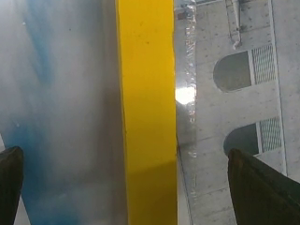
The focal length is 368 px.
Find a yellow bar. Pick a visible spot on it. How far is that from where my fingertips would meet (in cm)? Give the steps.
Where the fingertips would meet: at (124, 157), depth: about 14.9 cm
Yellow bar: at (143, 116), depth: about 14.3 cm
Ahead = object depth - fingertip depth = 14.3 - 14.9 = -0.6 cm
Right of the fingertips: about 0.8 cm
Down from the fingertips: about -1.6 cm
Distance = sqrt(ahead^2 + right^2 + down^2) = sqrt((-0.6)^2 + 0.8^2 + (-1.6)^2) = 1.9 cm
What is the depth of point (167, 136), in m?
0.147
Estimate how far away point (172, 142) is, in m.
0.148
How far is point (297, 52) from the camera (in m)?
0.173
